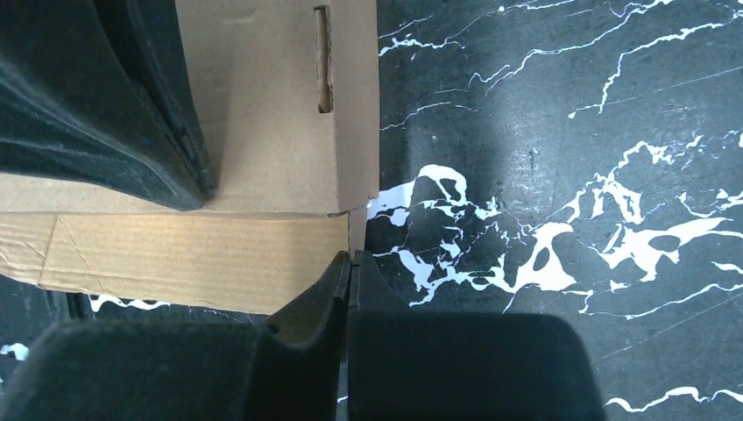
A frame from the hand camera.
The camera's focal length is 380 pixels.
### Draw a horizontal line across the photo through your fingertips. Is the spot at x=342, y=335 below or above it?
In the photo, the spot at x=342, y=335 is below the fingertips.

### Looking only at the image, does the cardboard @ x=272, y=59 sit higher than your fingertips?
Yes.

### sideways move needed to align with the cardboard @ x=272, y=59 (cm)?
Should be 2 cm left.

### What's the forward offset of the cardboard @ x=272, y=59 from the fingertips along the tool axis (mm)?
27 mm along the approach axis.

